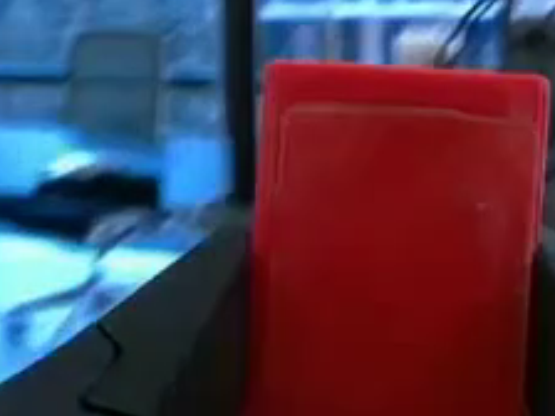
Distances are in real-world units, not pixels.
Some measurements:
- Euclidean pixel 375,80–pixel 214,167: 2209 mm
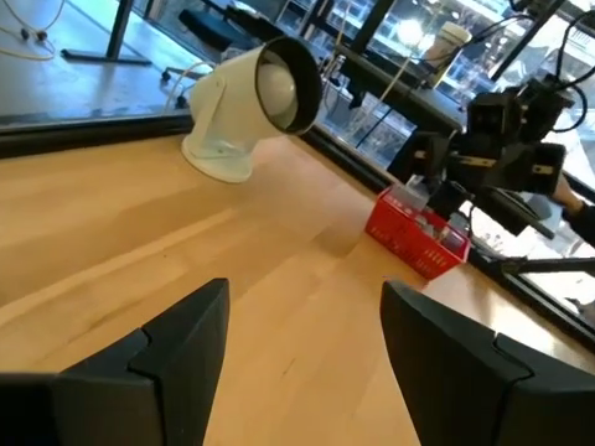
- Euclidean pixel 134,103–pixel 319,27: 1782 mm
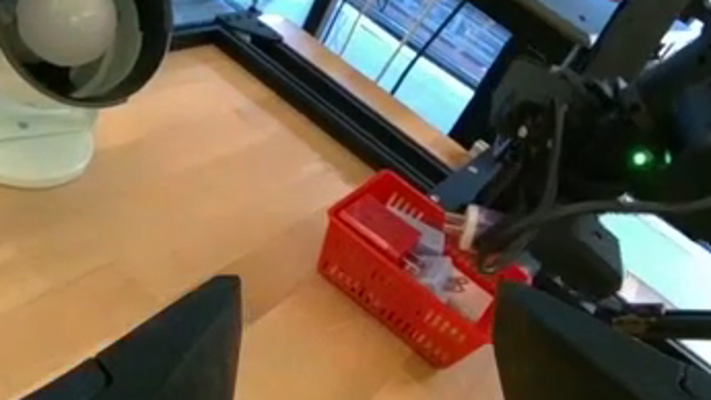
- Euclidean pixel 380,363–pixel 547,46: 658 mm
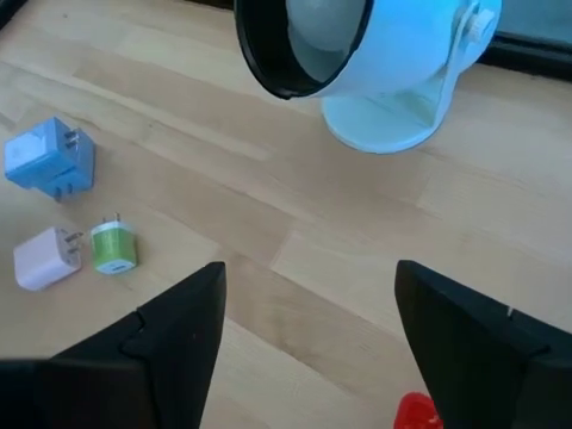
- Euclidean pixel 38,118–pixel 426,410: 478 mm
